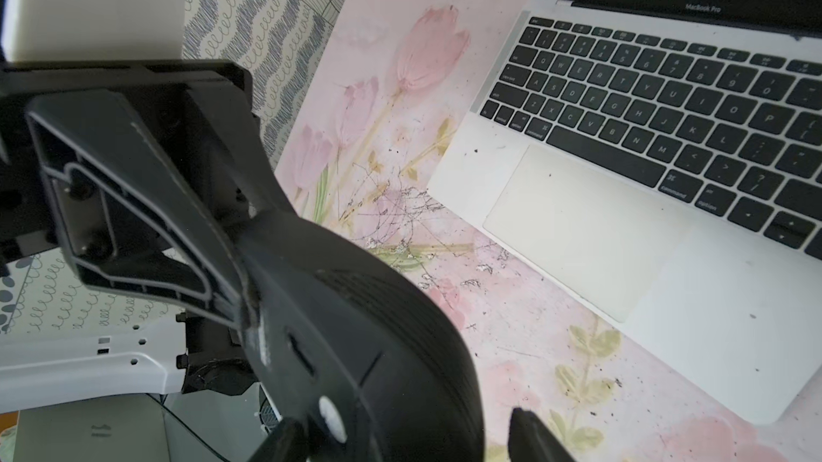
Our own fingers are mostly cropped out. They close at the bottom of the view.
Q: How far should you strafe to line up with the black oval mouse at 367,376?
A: Just about 7 millimeters left.
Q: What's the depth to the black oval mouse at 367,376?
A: Roughly 67 millimeters from the viewpoint.
